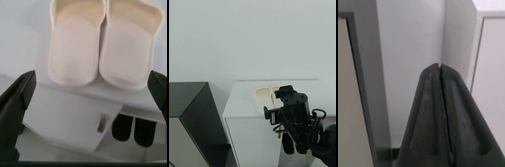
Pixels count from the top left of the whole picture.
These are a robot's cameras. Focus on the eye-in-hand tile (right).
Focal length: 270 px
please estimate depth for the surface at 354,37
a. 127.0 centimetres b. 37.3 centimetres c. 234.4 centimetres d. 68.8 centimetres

b

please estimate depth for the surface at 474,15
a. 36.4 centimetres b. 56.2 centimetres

a

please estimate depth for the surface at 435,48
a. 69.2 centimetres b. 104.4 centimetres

a

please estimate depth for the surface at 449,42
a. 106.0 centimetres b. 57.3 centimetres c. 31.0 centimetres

b

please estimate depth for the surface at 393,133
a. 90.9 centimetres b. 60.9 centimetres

a

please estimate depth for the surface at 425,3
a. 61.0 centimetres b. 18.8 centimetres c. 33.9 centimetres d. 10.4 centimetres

a

